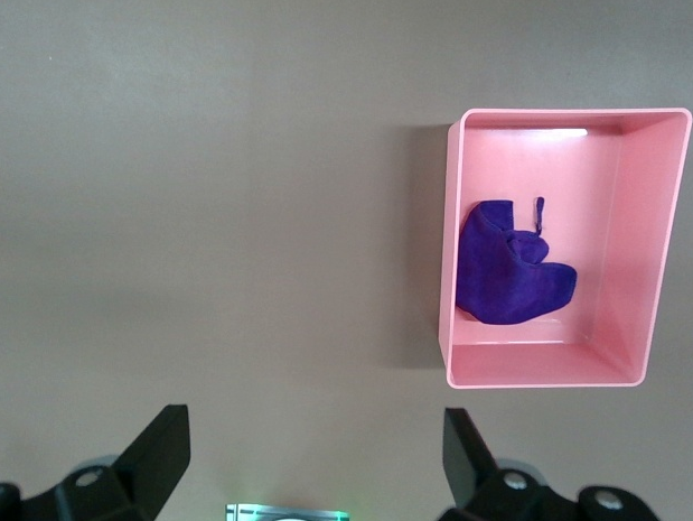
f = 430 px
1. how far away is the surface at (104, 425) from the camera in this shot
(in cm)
64.8 cm
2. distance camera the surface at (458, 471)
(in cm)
12.8 cm
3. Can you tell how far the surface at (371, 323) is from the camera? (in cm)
60.4 cm
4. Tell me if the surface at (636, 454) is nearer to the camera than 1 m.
yes
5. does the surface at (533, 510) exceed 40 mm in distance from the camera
yes
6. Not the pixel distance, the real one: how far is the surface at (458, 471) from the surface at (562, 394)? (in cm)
59.2 cm
